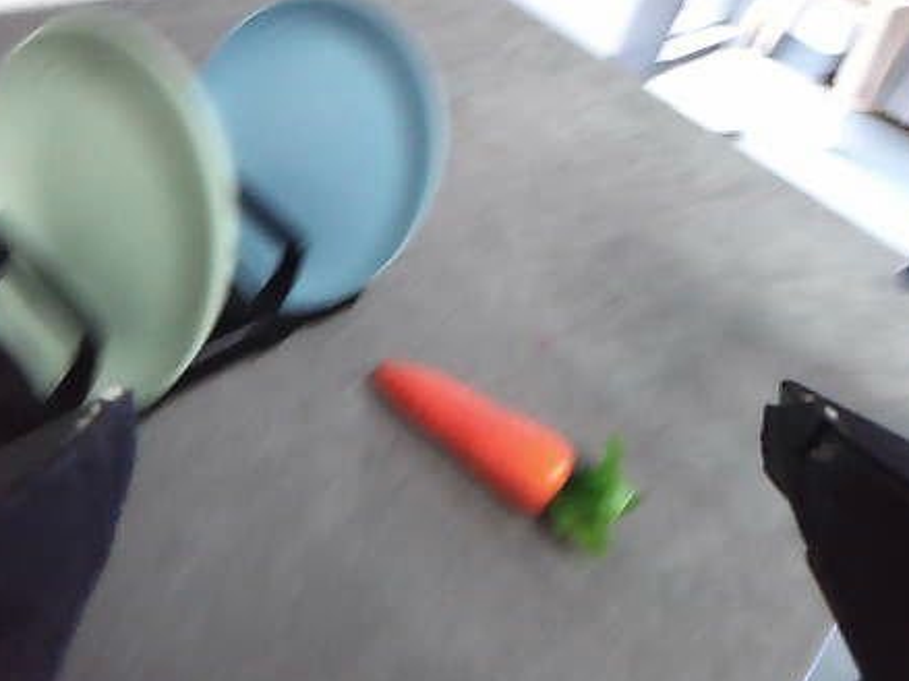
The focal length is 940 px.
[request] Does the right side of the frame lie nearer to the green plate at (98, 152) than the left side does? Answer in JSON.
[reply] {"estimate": "no"}
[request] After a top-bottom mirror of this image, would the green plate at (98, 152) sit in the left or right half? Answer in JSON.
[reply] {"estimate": "left"}
